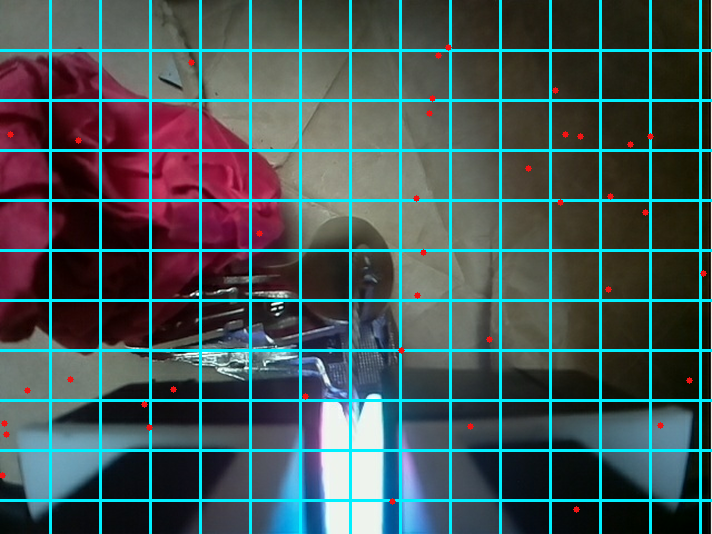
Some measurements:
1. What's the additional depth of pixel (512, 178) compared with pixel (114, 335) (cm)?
2.8
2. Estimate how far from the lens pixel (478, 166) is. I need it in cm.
9.7
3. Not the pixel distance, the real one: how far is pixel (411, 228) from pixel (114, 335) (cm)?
7.3
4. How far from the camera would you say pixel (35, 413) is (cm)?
7.5
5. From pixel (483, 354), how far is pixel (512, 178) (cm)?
4.6
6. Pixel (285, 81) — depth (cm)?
9.5
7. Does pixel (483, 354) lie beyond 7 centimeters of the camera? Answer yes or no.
yes
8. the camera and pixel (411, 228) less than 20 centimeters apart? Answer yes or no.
yes
